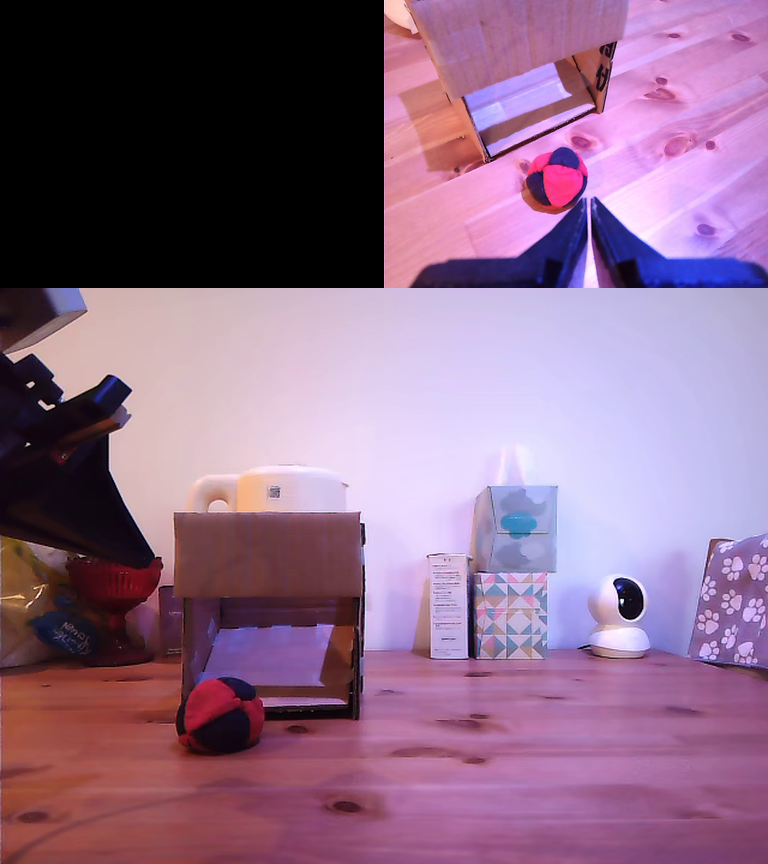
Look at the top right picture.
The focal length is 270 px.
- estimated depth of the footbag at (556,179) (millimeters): 234
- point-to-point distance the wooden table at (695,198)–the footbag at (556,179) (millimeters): 146
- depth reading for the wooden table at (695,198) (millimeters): 276
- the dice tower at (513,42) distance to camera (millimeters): 187
